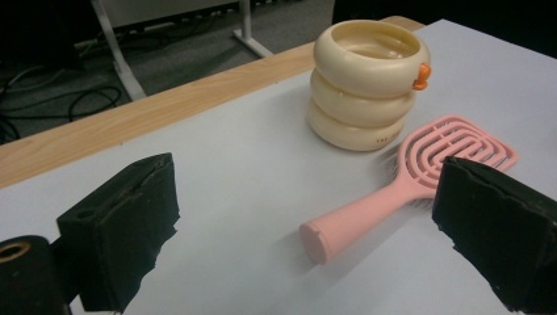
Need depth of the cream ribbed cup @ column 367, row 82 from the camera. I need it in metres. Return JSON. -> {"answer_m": 0.229}
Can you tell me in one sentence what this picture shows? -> A robot gripper's two dark fingers frame a pink hairbrush and a cream ringed cup on a white-covered table.
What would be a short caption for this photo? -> Hairbrush and cup before a gripper
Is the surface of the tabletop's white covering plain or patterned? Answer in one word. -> Plain
